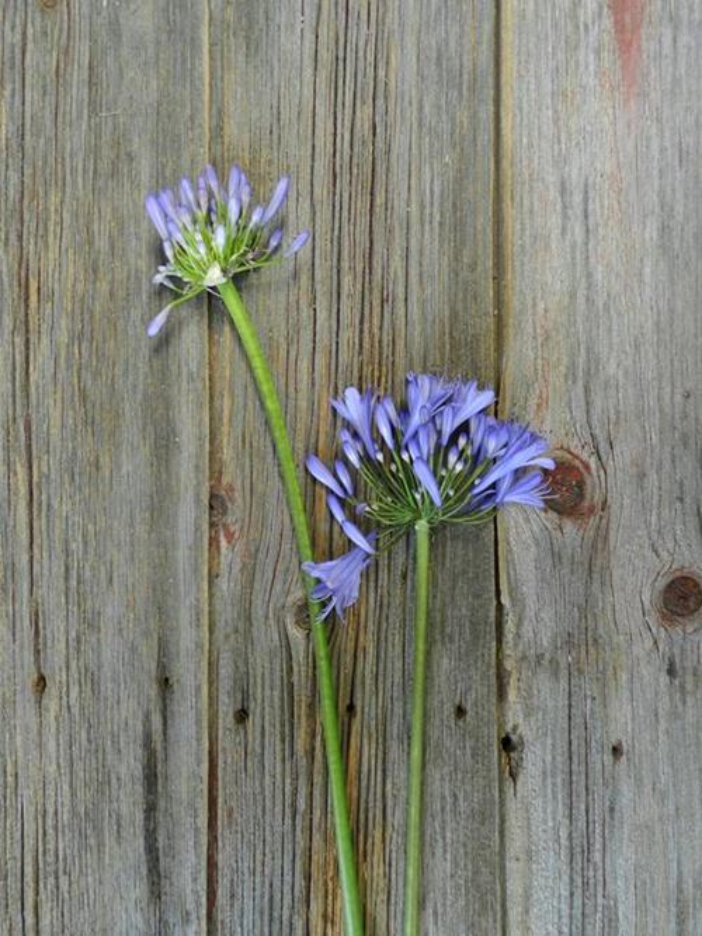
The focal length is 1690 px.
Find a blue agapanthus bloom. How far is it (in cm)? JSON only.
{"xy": [419, 472], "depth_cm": 78.0}
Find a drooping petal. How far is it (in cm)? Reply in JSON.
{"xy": [339, 580], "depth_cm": 81.2}
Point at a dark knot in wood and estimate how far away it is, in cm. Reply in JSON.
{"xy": [569, 486], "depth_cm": 85.1}
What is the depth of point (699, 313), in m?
0.852
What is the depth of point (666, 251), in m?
0.853
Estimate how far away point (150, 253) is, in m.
0.866
